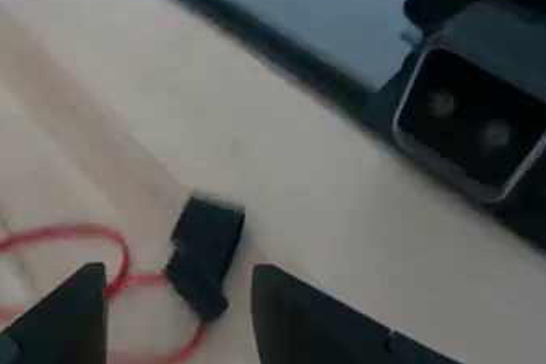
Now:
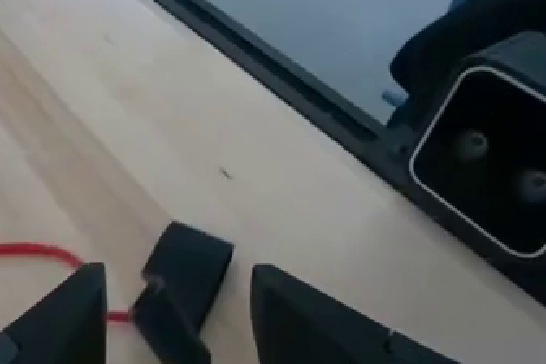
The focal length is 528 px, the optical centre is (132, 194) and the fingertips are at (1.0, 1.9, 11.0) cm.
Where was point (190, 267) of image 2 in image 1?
[207, 235]
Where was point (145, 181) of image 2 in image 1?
[166, 159]
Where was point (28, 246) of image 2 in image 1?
[72, 225]
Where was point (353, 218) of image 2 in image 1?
[350, 174]
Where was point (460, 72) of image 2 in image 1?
[424, 46]
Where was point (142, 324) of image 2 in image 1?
[174, 281]
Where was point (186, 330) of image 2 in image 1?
[208, 283]
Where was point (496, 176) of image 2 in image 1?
[468, 126]
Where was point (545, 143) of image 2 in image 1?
[499, 100]
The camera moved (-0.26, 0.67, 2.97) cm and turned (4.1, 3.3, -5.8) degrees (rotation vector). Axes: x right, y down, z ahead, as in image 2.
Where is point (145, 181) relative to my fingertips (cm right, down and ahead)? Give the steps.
Same point in image 1: (166, 159)
Lens distortion: small
With the camera's turn undone = (166, 159) rotated by (-4.1, -3.3, 5.8) degrees = (137, 199)
Disparity in y = 199 - 181 = 18 px
Pixels from centre = 199 - 194 = 5 px
Depth = (focal length * move down - pixels from centre * move ahead) / disparity = (528 * 0.67 - 5 * 2.97) / 18 = (353.76 - 14.85) / 18 = 338.91 / 18 = 18.8 cm
Right of the camera = (x - centre x) * depth / focal length = (145 - 132) * 18.8 / 528 = 0.5 cm
Down from the camera = (y - centre y) * depth / focal length = (181 - 194) * 18.8 / 528 = -0.5 cm
Offset = (right, down, depth) - fingertips = (0.5, -0.5, 18.8) - (1.0, 1.9, 11.0) = (-0.5, -2.4, 7.8) cm
Between the fingers? no
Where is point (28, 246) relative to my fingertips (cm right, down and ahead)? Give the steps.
Same point in image 1: (72, 225)
Lens distortion: small
With the camera's turn undone = (72, 225) rotated by (-4.1, -3.3, 5.8) degrees = (36, 256)
Disparity in y = 256 - 246 = 10 px
Pixels from centre = 256 - 194 = 62 px
Depth = (focal length * move down - pixels from centre * move ahead) / disparity = (528 * 0.67 - 62 * 2.97) / 10 = (353.76 - 184.14) / 10 = 169.62 / 10 = 17.0 cm
Right of the camera = (x - centre x) * depth / focal length = (28 - 132) * 17.0 / 528 = -3.3 cm
Down from the camera = (y - centre y) * depth / focal length = (246 - 194) * 17.0 / 528 = 1.7 cm
Offset = (right, down, depth) - fingertips = (-3.3, 1.7, 17.0) - (1.0, 1.9, 11.0) = (-4.3, -0.2, 6.0) cm
Between the fingers? no
